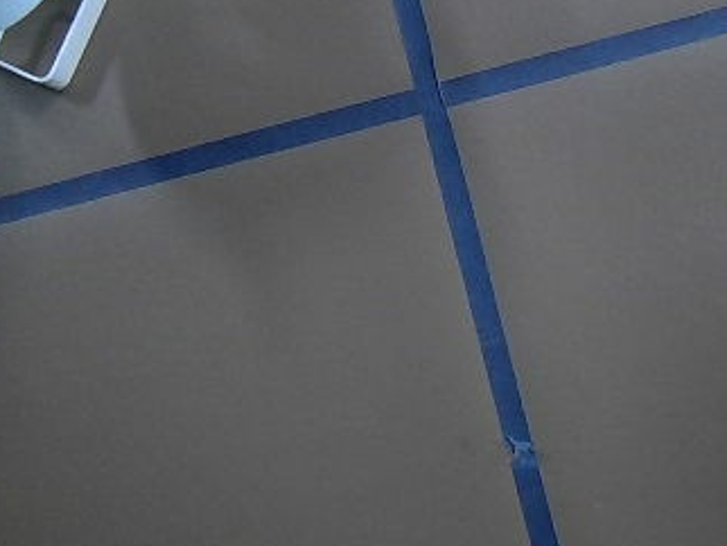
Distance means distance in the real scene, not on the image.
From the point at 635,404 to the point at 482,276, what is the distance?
0.242 feet

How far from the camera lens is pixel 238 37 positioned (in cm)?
40.4

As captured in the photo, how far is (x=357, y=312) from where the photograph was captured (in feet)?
1.291

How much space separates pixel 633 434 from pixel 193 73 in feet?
0.696

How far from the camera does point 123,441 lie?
0.405m

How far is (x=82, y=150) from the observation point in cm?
41.2

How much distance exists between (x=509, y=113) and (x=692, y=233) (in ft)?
0.264

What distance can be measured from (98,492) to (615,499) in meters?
0.194

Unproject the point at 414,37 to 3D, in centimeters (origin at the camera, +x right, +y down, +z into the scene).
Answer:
(1.9, -8.8, 39.4)

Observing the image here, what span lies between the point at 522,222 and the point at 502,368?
55 mm

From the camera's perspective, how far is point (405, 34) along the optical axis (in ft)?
1.295

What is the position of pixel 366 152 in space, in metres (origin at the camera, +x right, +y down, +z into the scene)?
(0.002, -0.045, 0.395)

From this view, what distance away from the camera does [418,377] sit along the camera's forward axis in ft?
1.277

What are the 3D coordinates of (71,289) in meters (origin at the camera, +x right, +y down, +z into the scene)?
(-0.109, 0.007, 0.410)

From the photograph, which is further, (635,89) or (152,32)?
(152,32)

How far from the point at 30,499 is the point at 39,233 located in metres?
0.101

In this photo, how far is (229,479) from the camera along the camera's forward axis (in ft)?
1.307

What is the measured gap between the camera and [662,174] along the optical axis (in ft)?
1.240

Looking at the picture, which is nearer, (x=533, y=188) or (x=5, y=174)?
(x=533, y=188)

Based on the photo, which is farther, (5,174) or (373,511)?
(5,174)

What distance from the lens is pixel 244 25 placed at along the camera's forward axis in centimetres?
40.4
